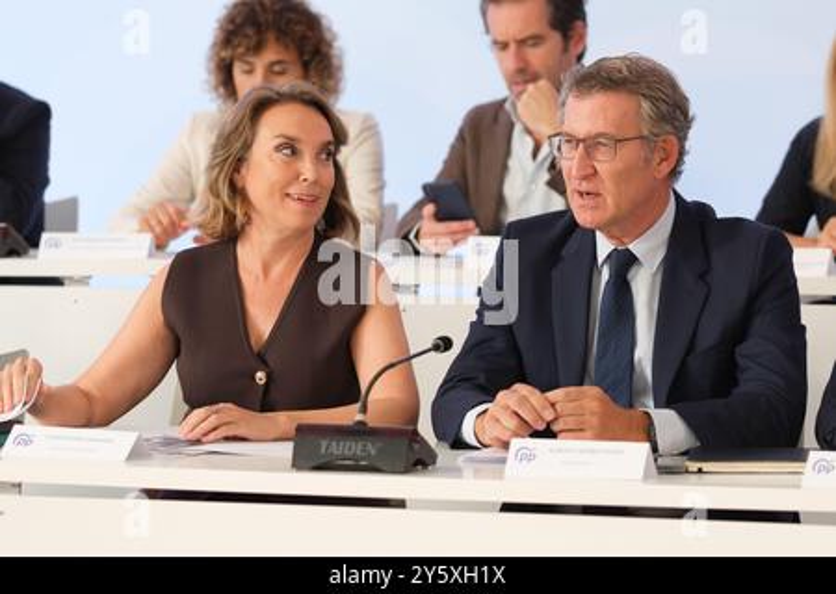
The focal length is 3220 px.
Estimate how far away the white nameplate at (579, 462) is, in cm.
421.9
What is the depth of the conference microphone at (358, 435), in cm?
436.7
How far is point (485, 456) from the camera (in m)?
4.71
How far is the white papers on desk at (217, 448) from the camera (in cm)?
486.0
